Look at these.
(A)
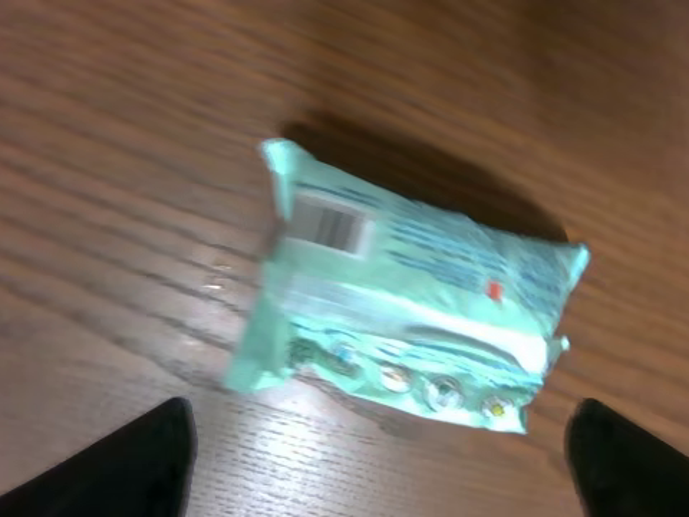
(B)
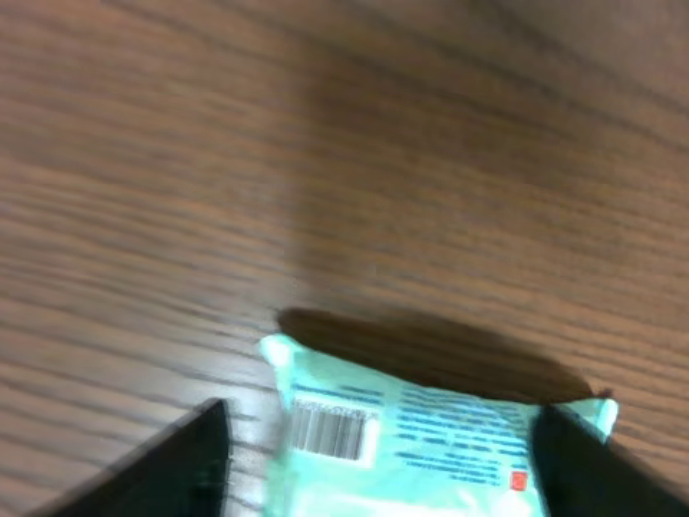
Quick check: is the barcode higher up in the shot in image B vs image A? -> no
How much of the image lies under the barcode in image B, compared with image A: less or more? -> less
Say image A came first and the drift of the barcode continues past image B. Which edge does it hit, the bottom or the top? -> the bottom
